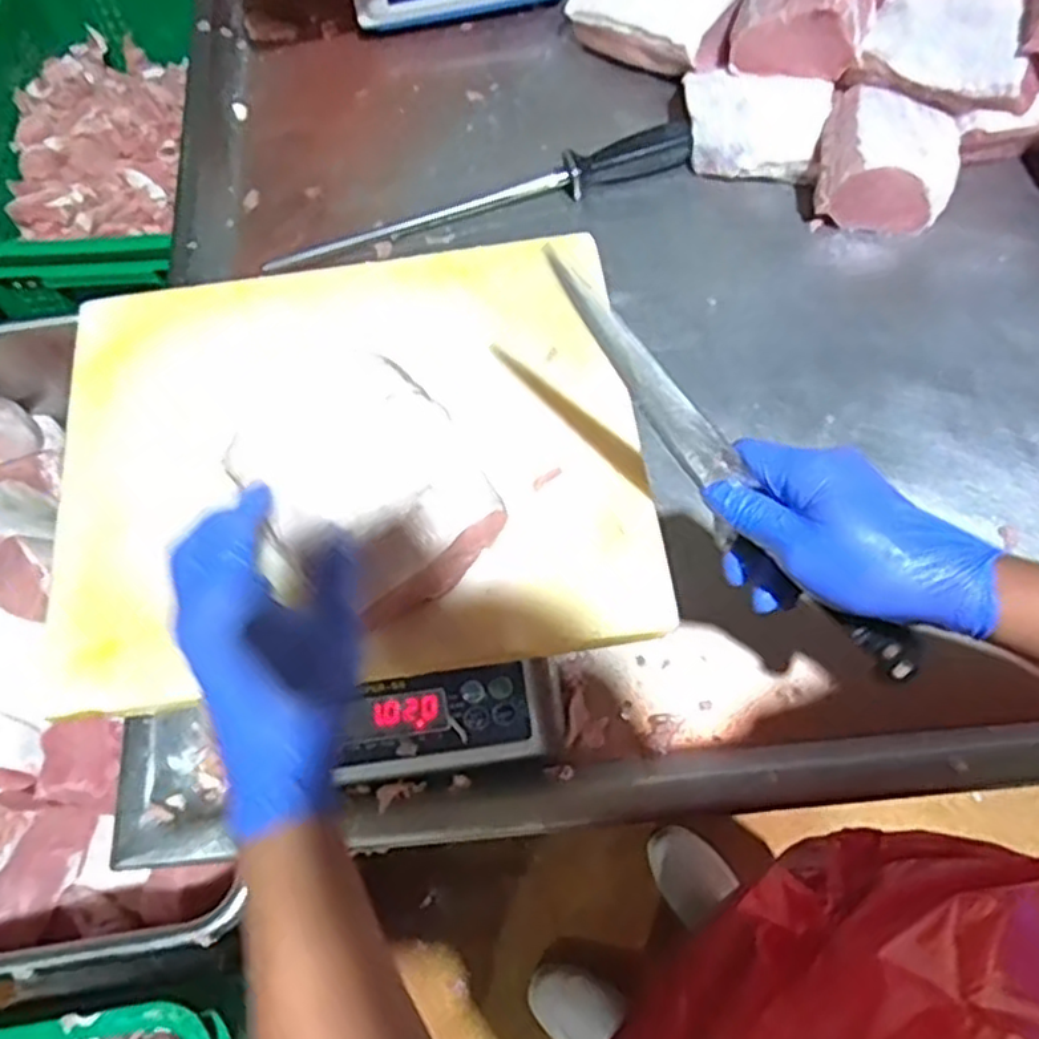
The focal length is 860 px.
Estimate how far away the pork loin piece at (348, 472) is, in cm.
51.9
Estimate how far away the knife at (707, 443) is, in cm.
46.6
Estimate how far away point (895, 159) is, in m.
0.747
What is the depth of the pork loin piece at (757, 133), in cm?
81.0
